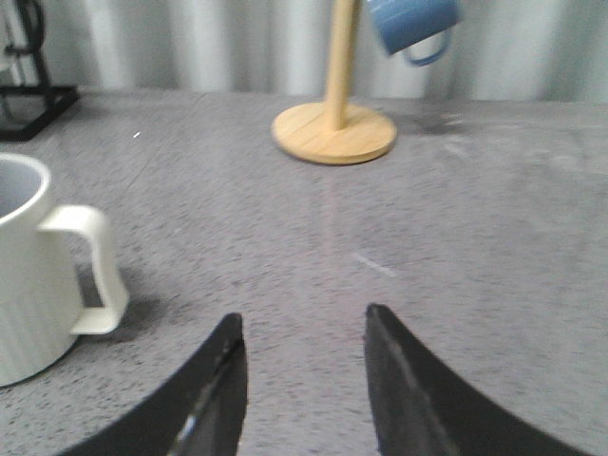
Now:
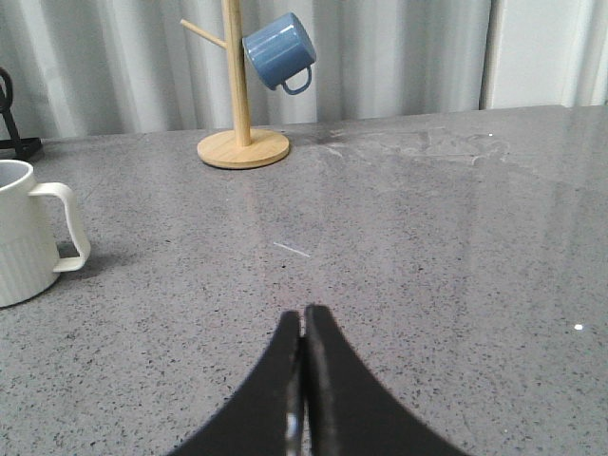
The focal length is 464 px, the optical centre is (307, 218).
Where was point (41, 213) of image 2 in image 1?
[56, 253]
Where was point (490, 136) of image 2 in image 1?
out of view
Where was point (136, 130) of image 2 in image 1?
[194, 87]
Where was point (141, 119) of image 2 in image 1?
[201, 72]
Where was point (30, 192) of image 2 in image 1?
[41, 225]
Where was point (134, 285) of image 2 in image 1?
hidden
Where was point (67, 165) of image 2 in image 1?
[108, 131]
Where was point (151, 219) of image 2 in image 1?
[213, 238]
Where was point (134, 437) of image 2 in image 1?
out of view
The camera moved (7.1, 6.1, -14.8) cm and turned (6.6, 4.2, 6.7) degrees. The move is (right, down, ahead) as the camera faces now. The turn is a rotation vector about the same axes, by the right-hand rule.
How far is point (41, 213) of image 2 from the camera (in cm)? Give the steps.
Same point in image 1: (56, 253)
Lens distortion: small
Corrected for the turn = (56, 253) rotated by (-6.6, -4.2, -6.7) degrees = (14, 343)
Disparity in y = 343 - 213 = 130 px
Pixels from centre = 343 - 218 = 125 px
Depth = (focal length * move down - pixels from centre * move ahead) / disparity = (464 * 6.1 - 125 * (-14.8)) / 130 = (2830.4 - (-1850)) / 130 = 4680.4 / 130 = 36.0 cm
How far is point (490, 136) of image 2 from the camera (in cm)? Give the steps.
Same point in image 1: out of view, so can't triangulate
Estimated depth ≈ 64.9 cm
